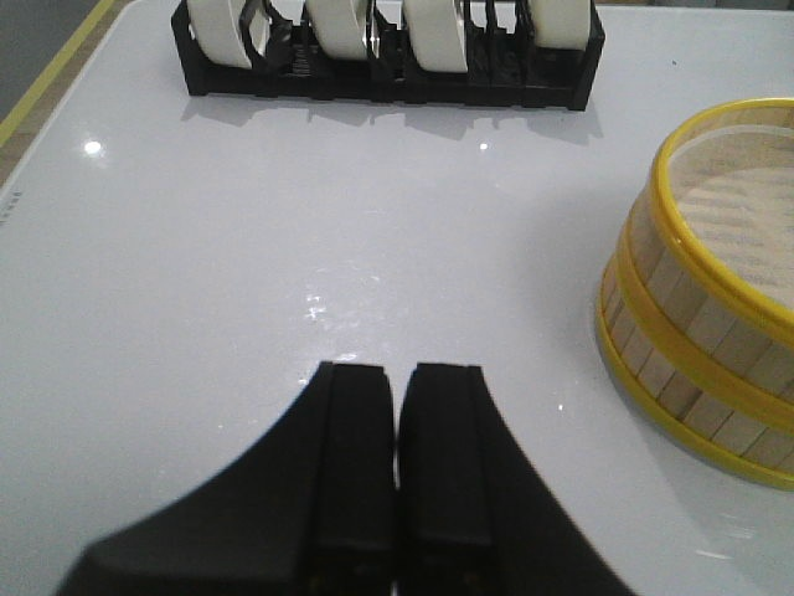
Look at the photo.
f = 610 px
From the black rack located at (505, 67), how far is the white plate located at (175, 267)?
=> ~38.4 cm
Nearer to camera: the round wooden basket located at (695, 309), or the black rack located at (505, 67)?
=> the round wooden basket
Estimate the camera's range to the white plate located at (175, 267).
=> ~46.9 cm
